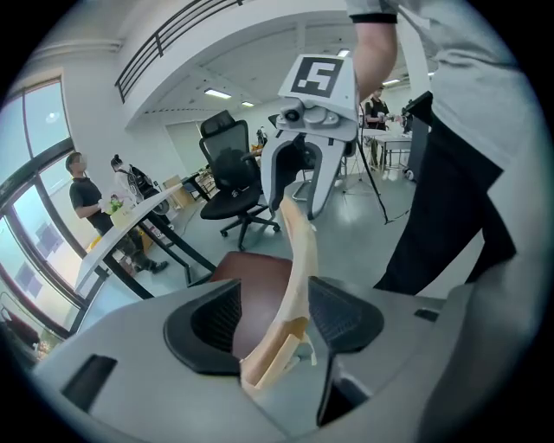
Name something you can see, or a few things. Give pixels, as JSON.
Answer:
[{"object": "rail", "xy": [297, 260]}]

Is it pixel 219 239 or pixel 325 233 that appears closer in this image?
pixel 325 233

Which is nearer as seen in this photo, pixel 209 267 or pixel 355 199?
pixel 209 267

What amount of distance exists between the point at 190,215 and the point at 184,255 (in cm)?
118.2

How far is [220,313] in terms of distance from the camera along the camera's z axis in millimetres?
71

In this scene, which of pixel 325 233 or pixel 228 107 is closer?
pixel 325 233

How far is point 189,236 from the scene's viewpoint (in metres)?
1.626

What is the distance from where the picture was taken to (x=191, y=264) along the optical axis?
1178 mm

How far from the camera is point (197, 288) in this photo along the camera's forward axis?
0.073 metres

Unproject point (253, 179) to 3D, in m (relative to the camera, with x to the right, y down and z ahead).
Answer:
(-0.201, -0.364, 1.166)

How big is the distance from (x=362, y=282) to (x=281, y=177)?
83.3 cm

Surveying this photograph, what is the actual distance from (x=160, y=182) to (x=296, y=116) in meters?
3.925

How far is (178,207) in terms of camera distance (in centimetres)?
275.1

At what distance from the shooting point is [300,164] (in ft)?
0.695

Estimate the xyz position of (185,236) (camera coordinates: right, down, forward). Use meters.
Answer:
(-1.291, 0.260, 1.663)

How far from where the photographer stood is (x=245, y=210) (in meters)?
0.930

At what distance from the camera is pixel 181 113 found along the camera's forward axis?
291.9cm

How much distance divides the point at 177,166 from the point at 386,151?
15.813 ft
